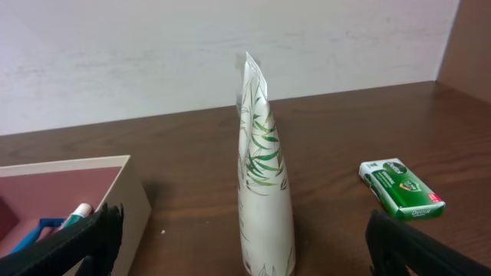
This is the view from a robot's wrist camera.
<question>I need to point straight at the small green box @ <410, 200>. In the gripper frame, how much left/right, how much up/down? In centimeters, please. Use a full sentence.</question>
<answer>The sideways and vertical offset from the gripper's axis to the small green box @ <410, 200> is 18.4 cm right and 10.7 cm down.</answer>
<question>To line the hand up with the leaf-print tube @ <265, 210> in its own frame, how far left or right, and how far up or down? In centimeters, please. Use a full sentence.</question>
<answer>The alignment correction needed for the leaf-print tube @ <265, 210> in the tool frame is 1.5 cm right and 5.1 cm down.</answer>
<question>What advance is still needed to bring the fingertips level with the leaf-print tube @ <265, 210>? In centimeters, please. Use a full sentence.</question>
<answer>The fingertips would come level with the leaf-print tube @ <265, 210> after a forward move of 6.9 cm.</answer>
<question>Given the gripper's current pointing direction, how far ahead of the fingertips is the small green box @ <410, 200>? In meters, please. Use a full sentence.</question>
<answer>The approach depth from the fingertips to the small green box @ <410, 200> is about 0.150 m.</answer>
